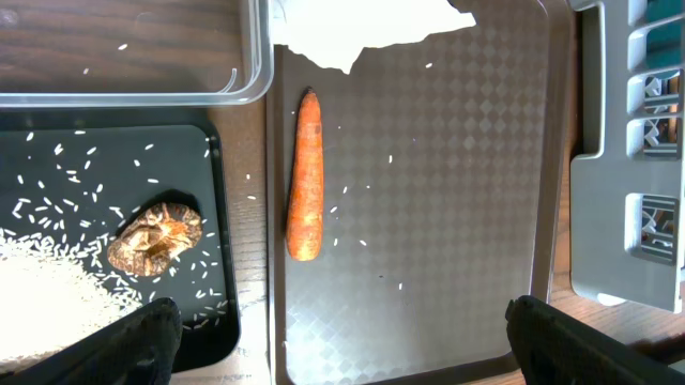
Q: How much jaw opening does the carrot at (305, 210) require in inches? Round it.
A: ~1 inch
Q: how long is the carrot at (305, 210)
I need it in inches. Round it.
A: ~5 inches
